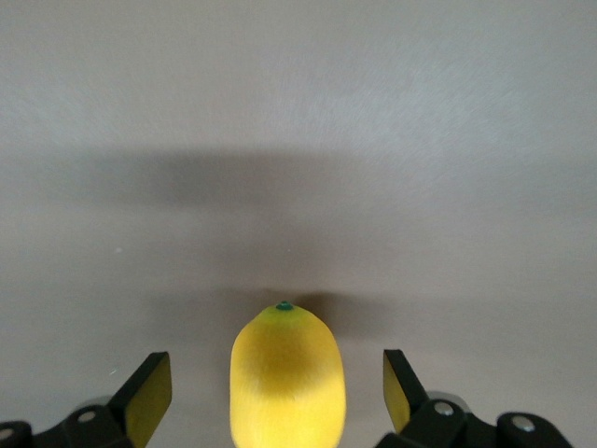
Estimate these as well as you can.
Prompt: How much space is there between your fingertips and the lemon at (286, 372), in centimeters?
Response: 1.2

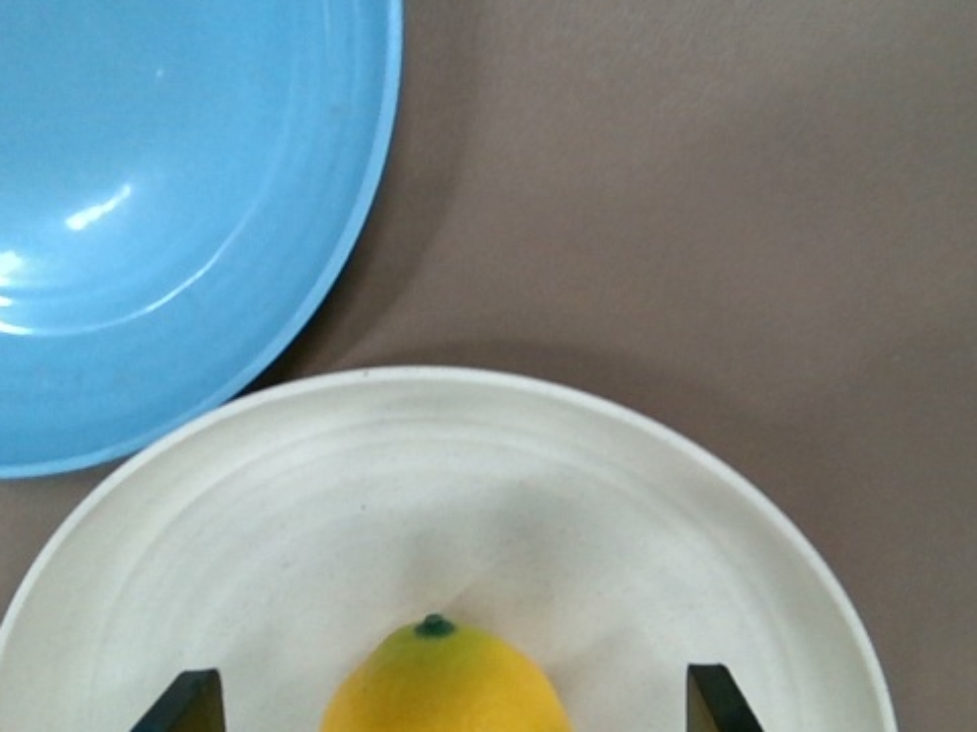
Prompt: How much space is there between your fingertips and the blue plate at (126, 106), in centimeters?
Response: 14.8

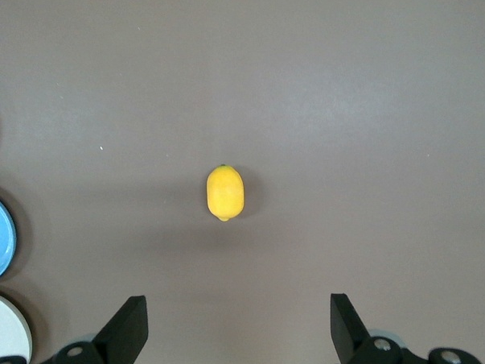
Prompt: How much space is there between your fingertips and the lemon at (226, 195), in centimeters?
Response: 32.6

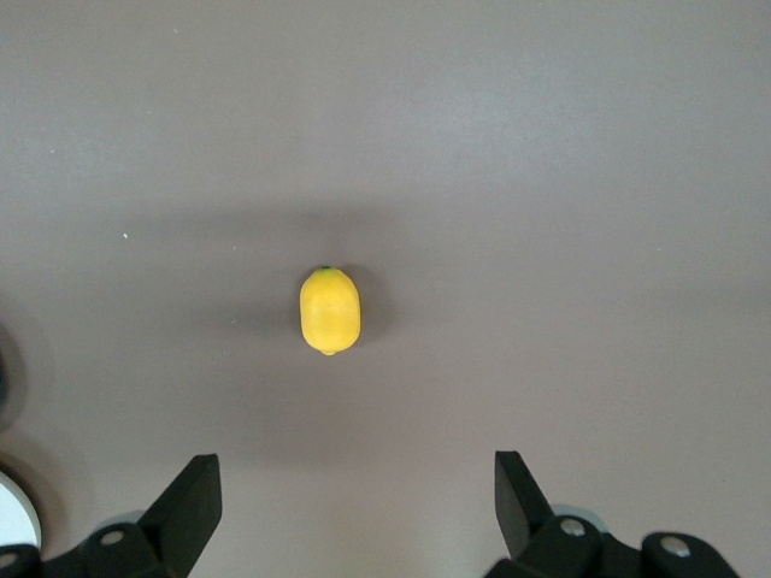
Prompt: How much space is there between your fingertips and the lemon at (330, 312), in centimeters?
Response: 28.9

